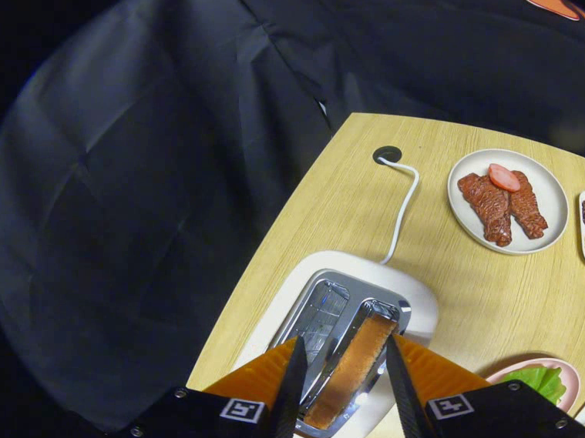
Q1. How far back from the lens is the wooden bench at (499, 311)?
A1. The camera is 0.216 m from the wooden bench at (499, 311).

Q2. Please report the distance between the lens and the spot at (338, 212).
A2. Around 0.419 m.

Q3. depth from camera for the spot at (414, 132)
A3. Somewhere near 0.456 m.

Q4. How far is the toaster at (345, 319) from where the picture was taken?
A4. 0.161 m.

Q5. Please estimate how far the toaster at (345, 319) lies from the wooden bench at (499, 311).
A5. roughly 0.230 m

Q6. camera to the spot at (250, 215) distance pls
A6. The camera is 0.847 m from the spot at (250, 215).

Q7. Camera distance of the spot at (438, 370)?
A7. The spot at (438, 370) sits about 0.076 m away.

